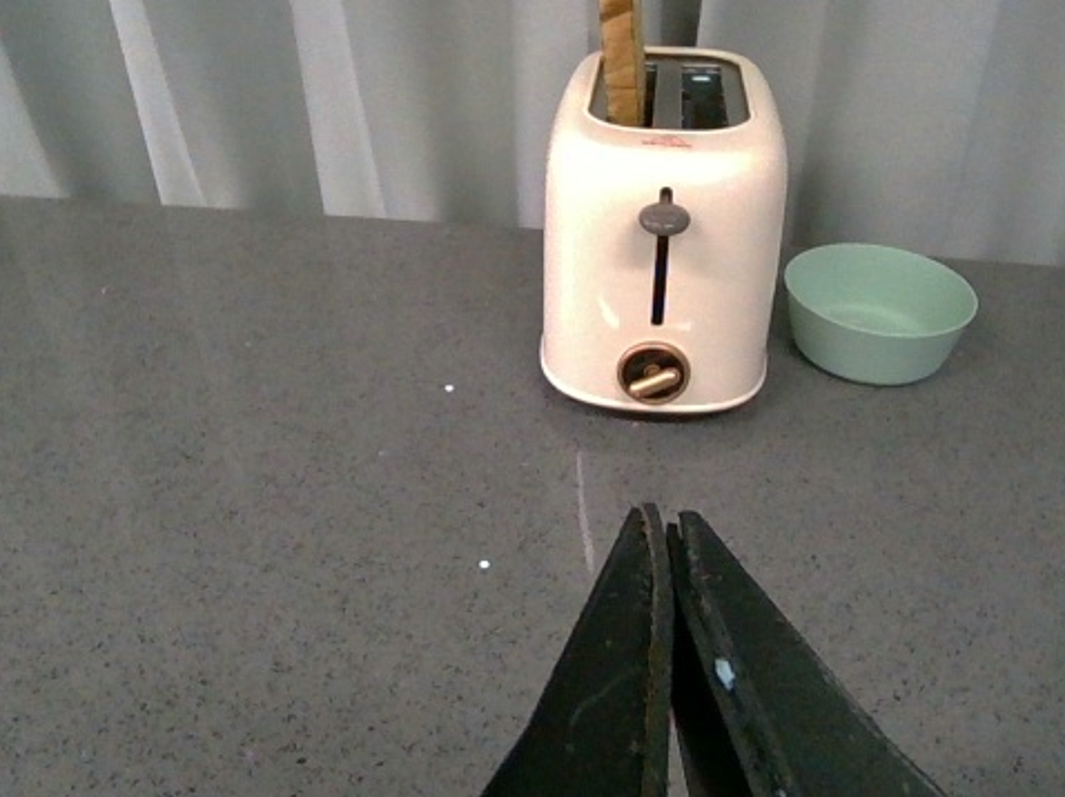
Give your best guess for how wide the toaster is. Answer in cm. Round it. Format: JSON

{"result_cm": 12}

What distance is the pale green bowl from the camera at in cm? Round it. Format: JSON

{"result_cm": 53}

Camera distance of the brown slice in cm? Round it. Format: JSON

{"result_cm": 47}

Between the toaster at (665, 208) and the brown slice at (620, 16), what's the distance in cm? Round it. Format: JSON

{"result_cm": 12}

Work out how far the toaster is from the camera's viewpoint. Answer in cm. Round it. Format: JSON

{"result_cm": 42}

